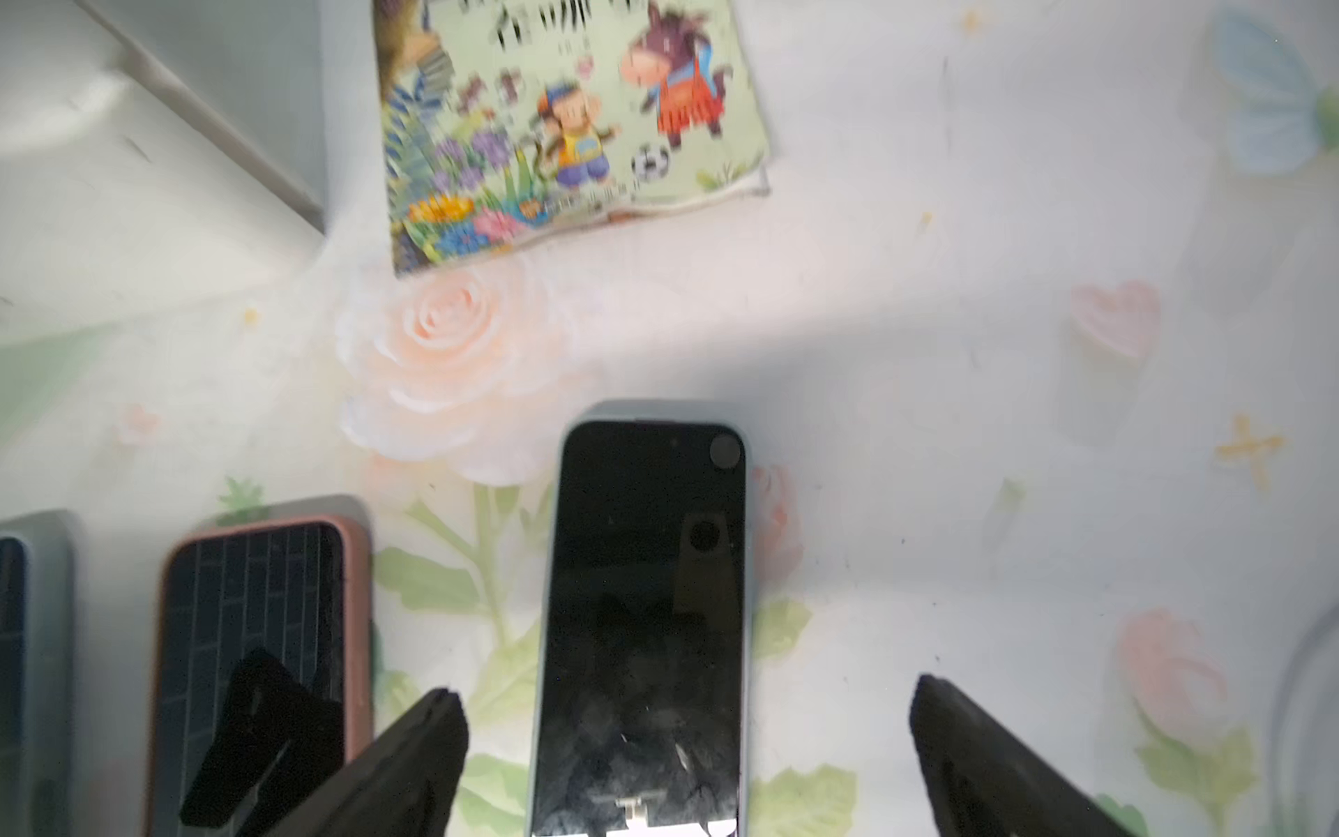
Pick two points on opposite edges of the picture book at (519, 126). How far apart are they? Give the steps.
Actual size ≈ 17.5 cm
Endpoints: (383, 137), (757, 108)
Size in the image = sqrt((757 - 383)^2 + (137 - 108)^2) = 375 px
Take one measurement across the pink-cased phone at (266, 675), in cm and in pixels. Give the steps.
Actual size ≈ 7.5 cm
Endpoints: (153, 677), (369, 674)
Size in the image = sqrt((369 - 153)^2 + (677 - 674)^2) = 216 px
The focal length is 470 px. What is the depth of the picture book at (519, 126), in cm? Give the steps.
Distance from the camera = focal length * actual size / size in the image = 470 * 17.5 / 375 = 21.9 cm
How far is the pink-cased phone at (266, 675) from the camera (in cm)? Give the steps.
Distance from the camera = focal length * actual size / size in the image = 470 * 7.5 / 216 = 16.3 cm
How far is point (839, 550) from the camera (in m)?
0.180
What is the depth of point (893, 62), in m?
0.221
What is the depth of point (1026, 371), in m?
0.191
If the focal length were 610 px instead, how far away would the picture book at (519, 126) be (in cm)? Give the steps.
Distance from the camera = focal length * actual size / size in the image = 610 * 17.5 / 375 = 28.5 cm
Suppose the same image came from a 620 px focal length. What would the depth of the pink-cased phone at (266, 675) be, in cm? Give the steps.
Distance from the camera = focal length * actual size / size in the image = 620 * 7.5 / 216 = 21.5 cm
